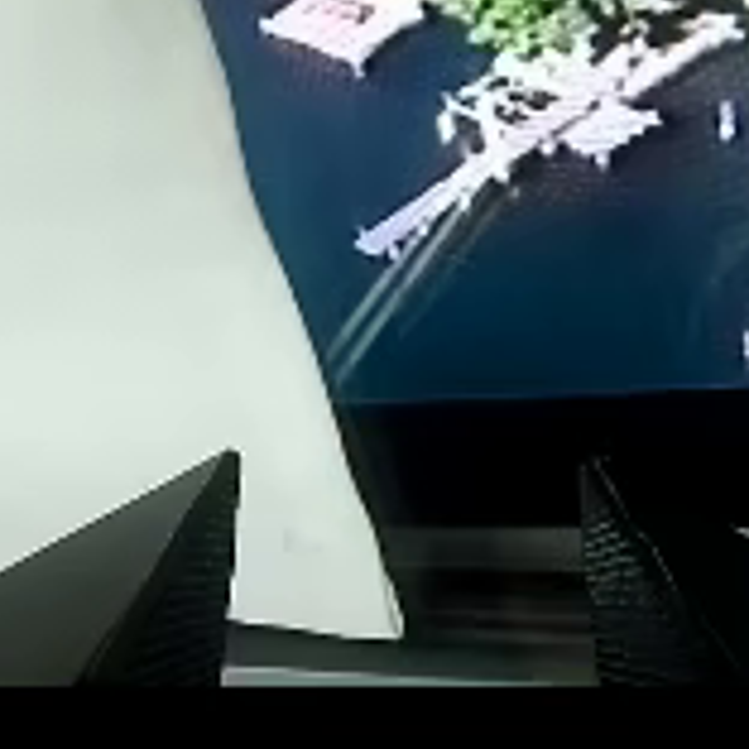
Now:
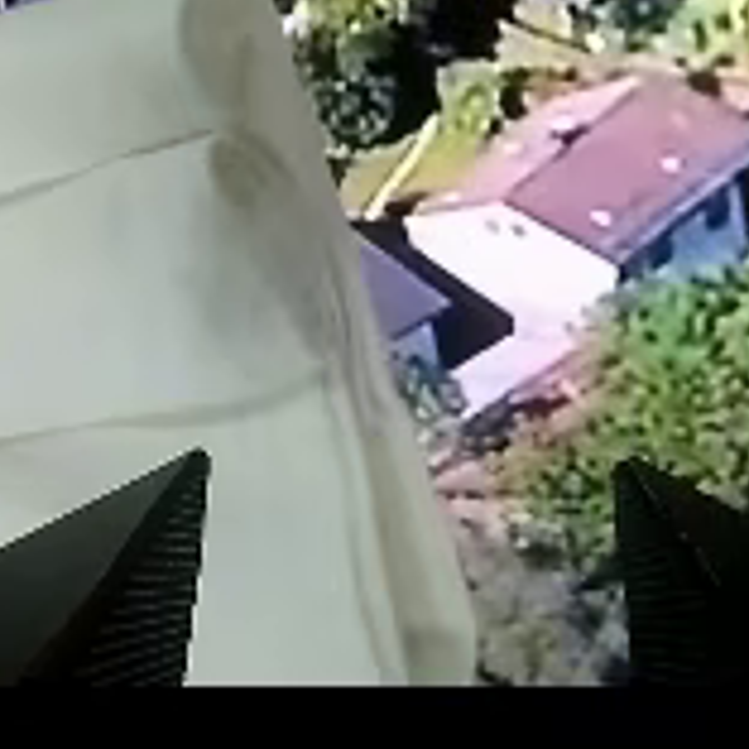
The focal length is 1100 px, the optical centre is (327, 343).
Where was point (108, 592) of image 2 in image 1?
on the gripper
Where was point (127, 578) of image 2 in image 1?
on the gripper
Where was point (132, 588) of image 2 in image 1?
on the gripper
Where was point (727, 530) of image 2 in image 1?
on the gripper
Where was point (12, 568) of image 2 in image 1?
on the gripper
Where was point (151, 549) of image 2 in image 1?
on the gripper
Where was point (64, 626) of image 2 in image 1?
on the gripper
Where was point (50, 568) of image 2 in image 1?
on the gripper
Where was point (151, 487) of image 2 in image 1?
on the gripper
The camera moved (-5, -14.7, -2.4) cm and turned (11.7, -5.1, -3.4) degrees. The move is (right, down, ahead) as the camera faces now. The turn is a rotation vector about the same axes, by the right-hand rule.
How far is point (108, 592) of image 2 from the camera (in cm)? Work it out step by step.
Match in image 1: it moves with the camera, so can't triangulate
Estimated depth ≈ 13.5 cm
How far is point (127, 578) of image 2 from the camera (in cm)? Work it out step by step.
Match in image 1: it moves with the camera, so can't triangulate
Estimated depth ≈ 13.7 cm
